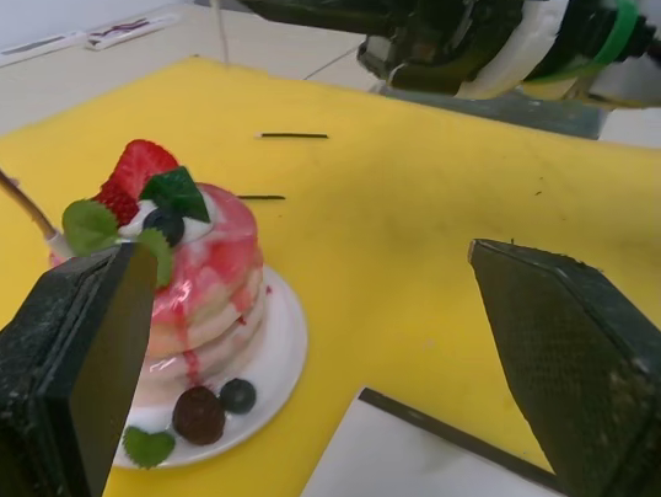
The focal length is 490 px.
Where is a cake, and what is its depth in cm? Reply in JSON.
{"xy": [198, 226], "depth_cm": 18.2}
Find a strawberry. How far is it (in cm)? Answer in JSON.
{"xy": [143, 159], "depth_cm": 19.7}
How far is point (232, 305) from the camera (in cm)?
18.4
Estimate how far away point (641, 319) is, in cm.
6.4
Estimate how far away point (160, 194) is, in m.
0.179
